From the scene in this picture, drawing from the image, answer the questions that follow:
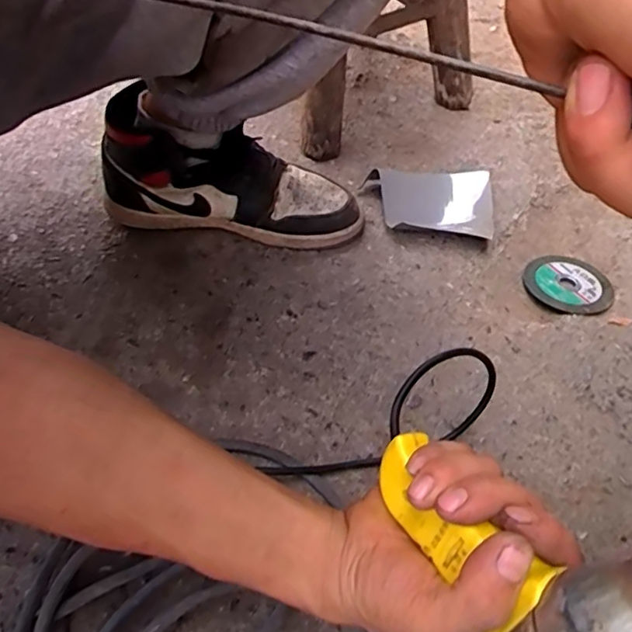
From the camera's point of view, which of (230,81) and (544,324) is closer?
(230,81)

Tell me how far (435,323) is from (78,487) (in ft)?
1.168

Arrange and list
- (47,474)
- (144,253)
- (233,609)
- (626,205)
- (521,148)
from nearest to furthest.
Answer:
(626,205) < (47,474) < (233,609) < (144,253) < (521,148)

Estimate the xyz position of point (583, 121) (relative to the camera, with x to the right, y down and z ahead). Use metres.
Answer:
(0.076, -0.055, 0.159)

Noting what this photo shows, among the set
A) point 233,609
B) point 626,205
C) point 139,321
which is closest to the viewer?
point 626,205

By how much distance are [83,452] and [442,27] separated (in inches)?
24.18

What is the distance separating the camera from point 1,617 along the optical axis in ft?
1.201

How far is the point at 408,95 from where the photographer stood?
75.5 centimetres

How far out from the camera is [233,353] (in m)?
0.501

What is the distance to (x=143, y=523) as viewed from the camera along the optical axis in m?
0.271

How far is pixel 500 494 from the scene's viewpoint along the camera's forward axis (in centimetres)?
25.5

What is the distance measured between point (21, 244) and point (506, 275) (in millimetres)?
505

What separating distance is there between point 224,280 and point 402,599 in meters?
0.365

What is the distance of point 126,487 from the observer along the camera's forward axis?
267 millimetres

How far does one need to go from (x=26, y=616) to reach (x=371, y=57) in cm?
79.0

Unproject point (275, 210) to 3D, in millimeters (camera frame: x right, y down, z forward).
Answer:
(-40, -103, 547)

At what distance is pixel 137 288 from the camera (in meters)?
0.545

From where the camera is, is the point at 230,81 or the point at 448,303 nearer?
the point at 230,81

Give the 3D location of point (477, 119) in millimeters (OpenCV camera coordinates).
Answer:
(210, -257, 726)

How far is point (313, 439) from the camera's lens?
17.83 inches

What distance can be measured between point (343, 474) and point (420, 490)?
0.176m

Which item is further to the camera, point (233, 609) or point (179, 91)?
point (179, 91)

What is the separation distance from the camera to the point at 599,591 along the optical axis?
20.1cm
